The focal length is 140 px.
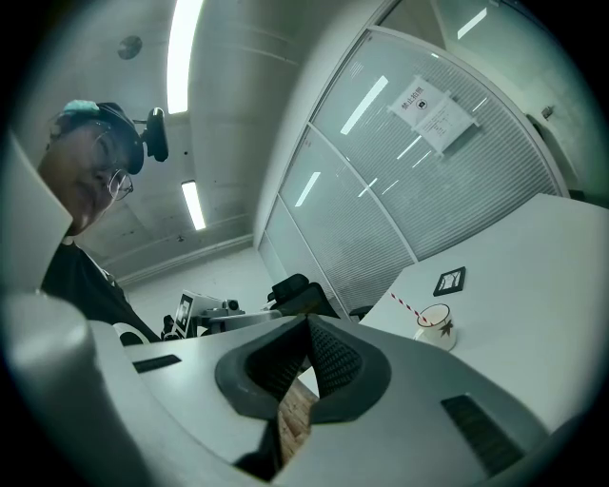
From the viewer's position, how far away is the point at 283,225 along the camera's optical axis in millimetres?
2267

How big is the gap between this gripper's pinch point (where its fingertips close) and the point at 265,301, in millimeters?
3429

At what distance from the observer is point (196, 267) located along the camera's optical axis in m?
2.967

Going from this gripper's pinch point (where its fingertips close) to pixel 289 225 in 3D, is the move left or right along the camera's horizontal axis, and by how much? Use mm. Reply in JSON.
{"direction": "left", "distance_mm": 246}

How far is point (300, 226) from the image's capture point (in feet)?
6.282

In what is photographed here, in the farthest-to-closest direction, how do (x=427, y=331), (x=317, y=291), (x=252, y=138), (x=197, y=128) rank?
1. (x=252, y=138)
2. (x=197, y=128)
3. (x=317, y=291)
4. (x=427, y=331)

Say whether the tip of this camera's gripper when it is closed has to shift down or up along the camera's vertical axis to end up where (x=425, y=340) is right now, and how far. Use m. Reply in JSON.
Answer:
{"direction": "down", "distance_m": 0.162}

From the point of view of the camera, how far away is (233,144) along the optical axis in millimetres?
2109

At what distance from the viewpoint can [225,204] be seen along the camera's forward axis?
3.115 metres

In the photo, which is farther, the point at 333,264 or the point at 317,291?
the point at 333,264

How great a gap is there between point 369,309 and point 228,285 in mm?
3124

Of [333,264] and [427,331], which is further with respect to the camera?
[333,264]

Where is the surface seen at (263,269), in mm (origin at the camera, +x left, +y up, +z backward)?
(1093, -676, -3484)

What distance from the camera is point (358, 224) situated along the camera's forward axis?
1.235 m

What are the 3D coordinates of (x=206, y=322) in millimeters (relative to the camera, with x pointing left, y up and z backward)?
(142, -113, -163)

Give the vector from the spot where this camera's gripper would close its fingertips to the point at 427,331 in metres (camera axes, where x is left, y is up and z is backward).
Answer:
(-0.263, -0.135, -0.115)

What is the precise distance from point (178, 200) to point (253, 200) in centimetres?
164.3

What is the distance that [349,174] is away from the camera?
1150 mm

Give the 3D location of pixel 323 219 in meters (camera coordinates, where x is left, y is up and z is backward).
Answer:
(-0.178, 0.258, -1.562)

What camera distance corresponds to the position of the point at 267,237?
112.80 inches

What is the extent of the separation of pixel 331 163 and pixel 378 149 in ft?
1.516

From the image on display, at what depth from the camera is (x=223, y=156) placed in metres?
2.201

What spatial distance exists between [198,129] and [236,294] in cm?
328.8

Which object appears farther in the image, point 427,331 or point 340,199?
point 340,199

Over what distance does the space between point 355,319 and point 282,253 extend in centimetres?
160.3

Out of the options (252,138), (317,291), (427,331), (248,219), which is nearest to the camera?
(427,331)

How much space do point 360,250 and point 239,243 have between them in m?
3.076
